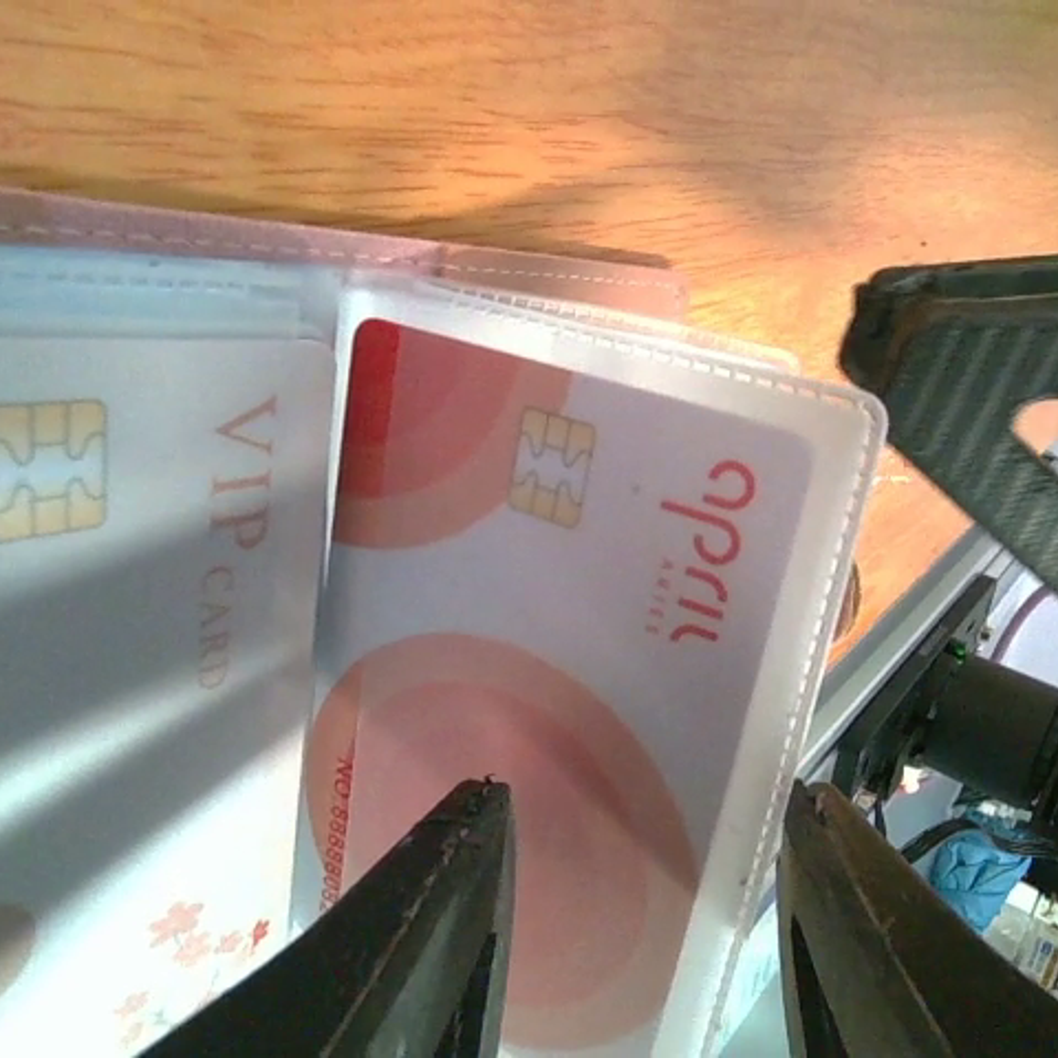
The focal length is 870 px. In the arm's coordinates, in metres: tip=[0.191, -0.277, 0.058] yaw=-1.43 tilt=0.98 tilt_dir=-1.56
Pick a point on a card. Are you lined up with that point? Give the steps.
Card: at (135, 479)
Going straight down, the gripper lands at: (647, 828)
Gap right in the image ≈ -0.024 m
Gap up in the image ≈ 0.043 m
Image right, in the arm's axes = (cos(yaw), sin(yaw)) = (cos(-1.43), sin(-1.43)) = (0.140, -0.990)
Image up, in the arm's axes = (-sin(yaw), cos(yaw)) = (0.990, 0.140)
Move = gap right × image right + gap up × image up = -0.024 × (0.140, -0.990) + 0.043 × (0.990, 0.140) = (0.039, 0.030) m
Target = tip + move = (0.191, -0.277) + (0.039, 0.030) = (0.230, -0.247) m
Length of the move = √(0.039² + 0.030²) = 0.049 m
Lined up (within 0.02 m)? 0.049 ≥ 0.02, so no
